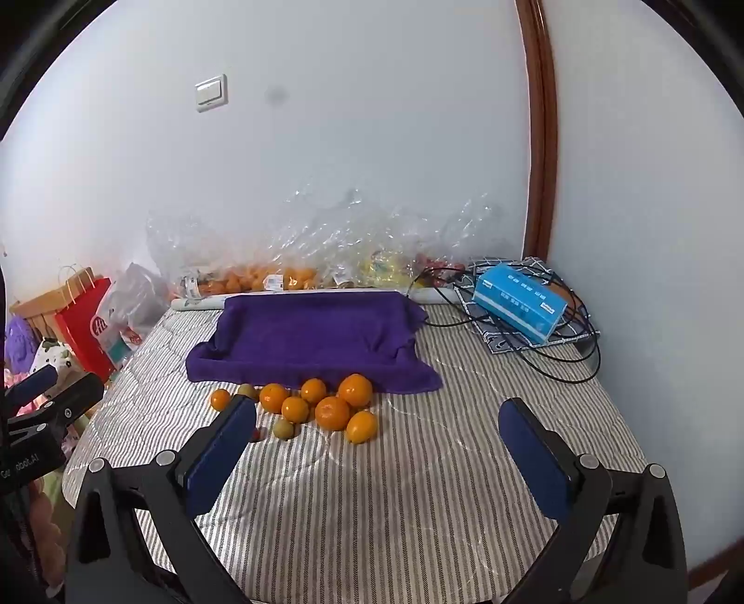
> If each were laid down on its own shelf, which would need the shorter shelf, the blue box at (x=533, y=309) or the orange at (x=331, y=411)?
The orange.
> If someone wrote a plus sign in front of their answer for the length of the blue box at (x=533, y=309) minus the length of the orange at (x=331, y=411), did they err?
No.
